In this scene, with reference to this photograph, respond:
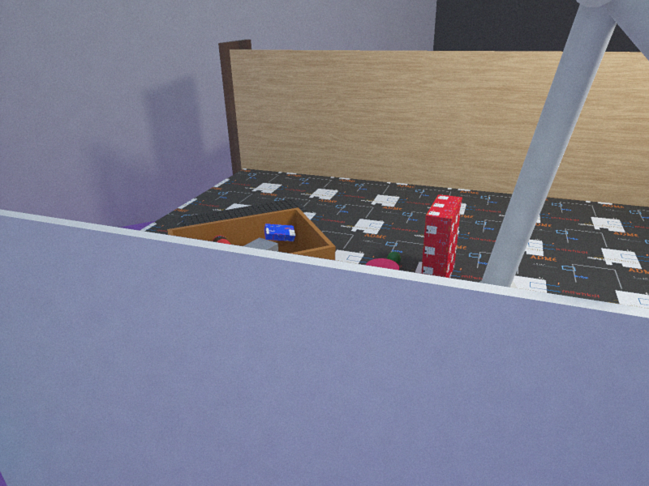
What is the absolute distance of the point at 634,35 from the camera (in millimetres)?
625

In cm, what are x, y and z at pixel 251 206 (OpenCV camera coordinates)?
(-27.8, -14.0, 181.0)

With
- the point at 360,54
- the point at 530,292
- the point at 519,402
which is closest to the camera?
the point at 530,292

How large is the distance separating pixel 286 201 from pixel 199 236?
507 millimetres

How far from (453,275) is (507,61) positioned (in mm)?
888

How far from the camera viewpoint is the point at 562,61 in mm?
717

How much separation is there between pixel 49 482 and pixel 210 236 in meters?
0.76

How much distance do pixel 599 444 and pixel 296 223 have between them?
1.06 metres

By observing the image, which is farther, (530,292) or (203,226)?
(203,226)

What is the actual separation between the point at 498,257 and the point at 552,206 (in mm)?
1034

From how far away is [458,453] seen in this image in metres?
0.70

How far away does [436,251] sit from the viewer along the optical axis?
4.008 ft

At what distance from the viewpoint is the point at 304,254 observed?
1.24m

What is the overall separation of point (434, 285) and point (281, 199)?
4.493 ft

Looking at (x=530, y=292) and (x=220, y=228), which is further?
(x=220, y=228)

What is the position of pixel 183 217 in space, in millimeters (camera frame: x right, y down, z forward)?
(-509, -92, 1733)

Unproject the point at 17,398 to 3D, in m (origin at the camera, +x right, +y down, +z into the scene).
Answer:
(-0.700, 0.354, 1.091)

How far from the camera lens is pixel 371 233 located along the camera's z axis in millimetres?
1608

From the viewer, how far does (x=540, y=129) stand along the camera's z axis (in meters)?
0.77

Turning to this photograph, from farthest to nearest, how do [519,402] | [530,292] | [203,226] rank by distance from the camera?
[203,226] → [519,402] → [530,292]

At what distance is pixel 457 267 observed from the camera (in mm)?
1387

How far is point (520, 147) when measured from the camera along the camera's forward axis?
1832mm
